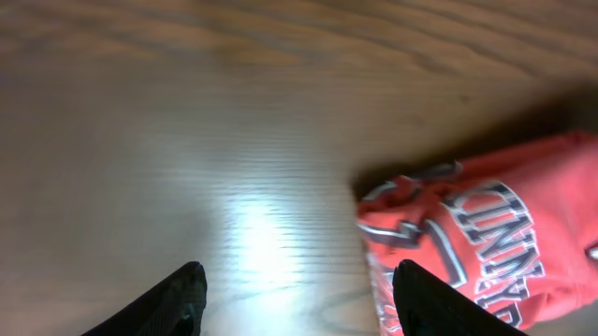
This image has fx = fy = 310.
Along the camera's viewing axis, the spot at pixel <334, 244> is 255 millimeters out.
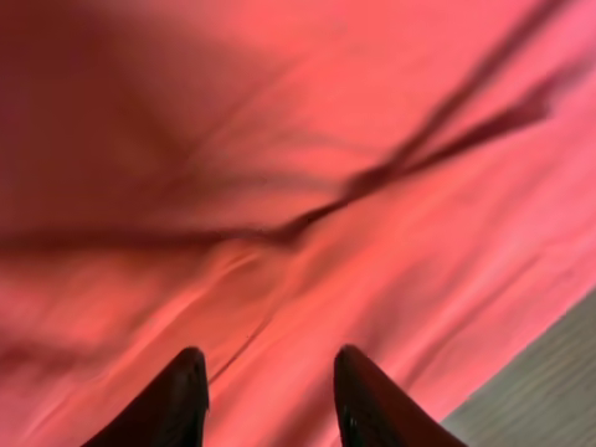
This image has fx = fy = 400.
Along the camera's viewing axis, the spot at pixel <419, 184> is 183 millimeters out.
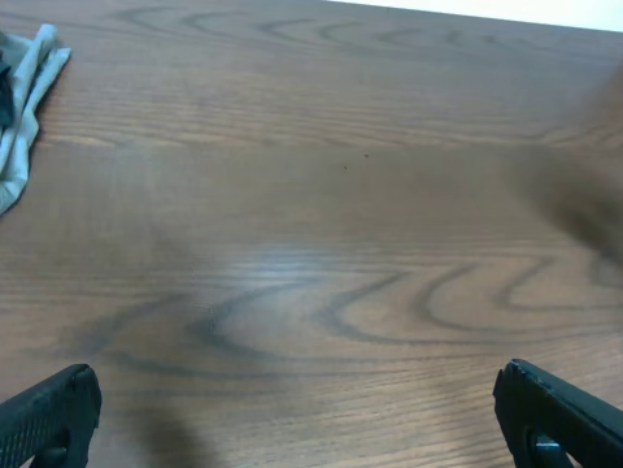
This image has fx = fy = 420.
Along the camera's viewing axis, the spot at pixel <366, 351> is 380 millimeters out.
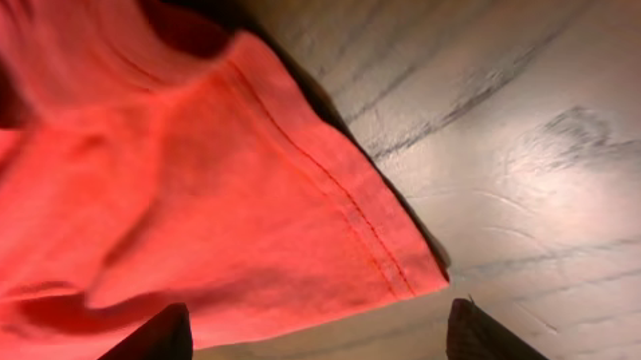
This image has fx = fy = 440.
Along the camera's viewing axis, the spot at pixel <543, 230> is 131 millimeters out.
